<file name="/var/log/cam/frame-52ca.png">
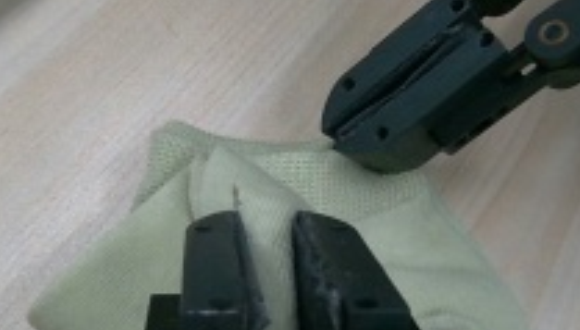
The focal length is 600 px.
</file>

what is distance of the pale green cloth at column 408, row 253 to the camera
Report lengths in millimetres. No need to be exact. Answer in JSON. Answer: {"result_mm": 136}
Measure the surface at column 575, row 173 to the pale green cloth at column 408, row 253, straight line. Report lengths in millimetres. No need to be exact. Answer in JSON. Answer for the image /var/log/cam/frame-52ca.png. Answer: {"result_mm": 70}
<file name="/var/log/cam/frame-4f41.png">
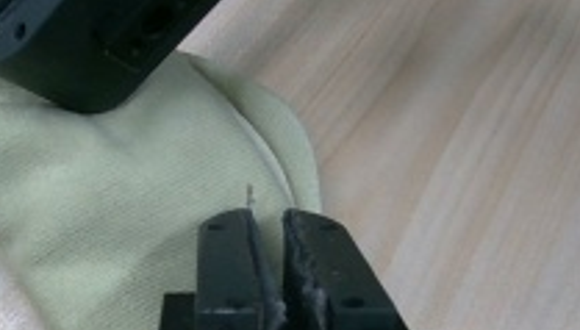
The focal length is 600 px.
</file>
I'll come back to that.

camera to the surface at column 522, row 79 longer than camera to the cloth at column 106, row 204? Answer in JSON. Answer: {"result": true}
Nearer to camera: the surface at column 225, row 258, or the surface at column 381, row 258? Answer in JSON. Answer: {"result": "surface at column 225, row 258"}
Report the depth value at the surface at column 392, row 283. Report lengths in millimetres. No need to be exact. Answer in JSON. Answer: {"result_mm": 137}
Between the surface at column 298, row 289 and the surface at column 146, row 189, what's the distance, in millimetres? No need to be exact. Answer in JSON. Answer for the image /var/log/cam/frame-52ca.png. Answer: {"result_mm": 43}
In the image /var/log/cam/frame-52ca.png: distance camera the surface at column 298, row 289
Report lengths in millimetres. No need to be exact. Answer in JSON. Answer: {"result_mm": 100}
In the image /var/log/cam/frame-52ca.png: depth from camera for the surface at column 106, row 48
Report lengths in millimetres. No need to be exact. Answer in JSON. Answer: {"result_mm": 161}
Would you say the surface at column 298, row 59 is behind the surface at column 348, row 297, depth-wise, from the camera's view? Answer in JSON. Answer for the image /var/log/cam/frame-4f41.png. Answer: {"result": true}
